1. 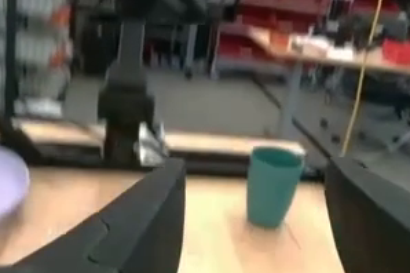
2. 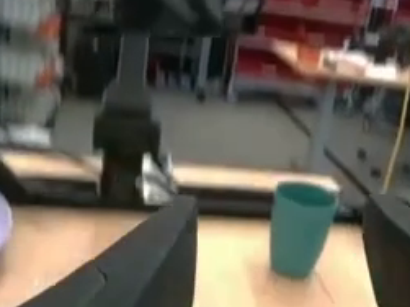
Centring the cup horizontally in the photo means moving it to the left.
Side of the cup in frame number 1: right.
